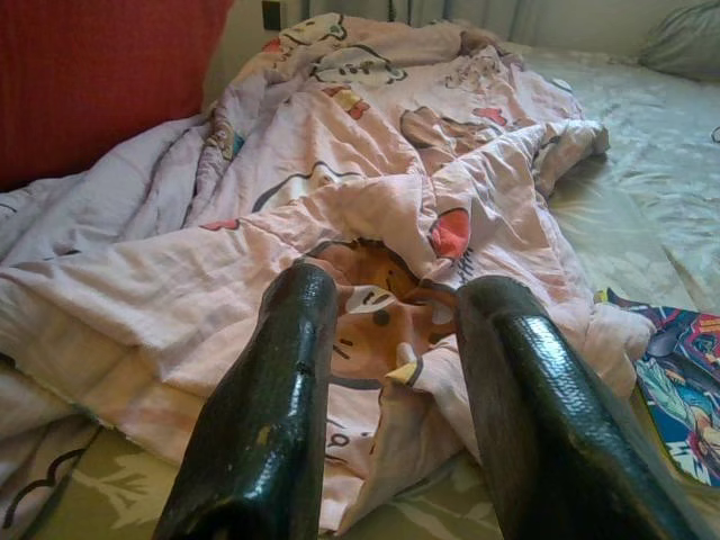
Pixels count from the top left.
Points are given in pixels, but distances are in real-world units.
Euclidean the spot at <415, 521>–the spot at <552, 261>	32.4 cm
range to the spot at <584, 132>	66.0 cm
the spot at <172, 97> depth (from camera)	62.2 cm
